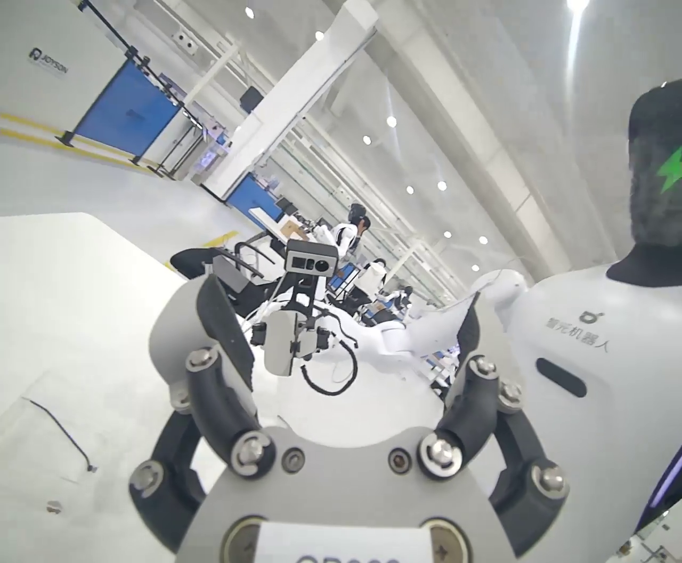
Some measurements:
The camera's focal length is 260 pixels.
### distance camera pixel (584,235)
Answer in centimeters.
374.2

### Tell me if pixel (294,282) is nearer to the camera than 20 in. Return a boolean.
True

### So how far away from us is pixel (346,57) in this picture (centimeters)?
344.9

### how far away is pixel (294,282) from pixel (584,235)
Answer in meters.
5.118

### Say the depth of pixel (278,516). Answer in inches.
1.9

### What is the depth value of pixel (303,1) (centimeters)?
342.6

